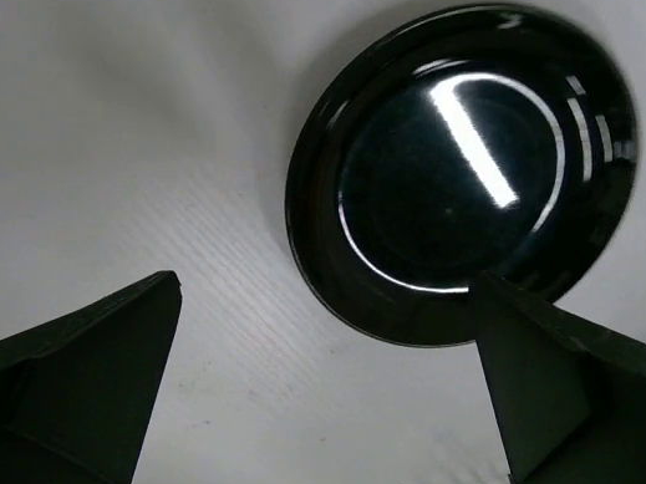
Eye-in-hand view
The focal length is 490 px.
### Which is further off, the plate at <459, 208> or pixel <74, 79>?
the plate at <459, 208>

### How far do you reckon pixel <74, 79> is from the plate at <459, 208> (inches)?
~6.1 inches

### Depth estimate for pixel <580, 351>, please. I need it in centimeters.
~8.1 centimeters

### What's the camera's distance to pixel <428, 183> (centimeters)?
~20.0 centimeters

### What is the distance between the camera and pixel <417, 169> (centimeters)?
~19.6 centimeters

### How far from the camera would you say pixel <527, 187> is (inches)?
~8.1 inches

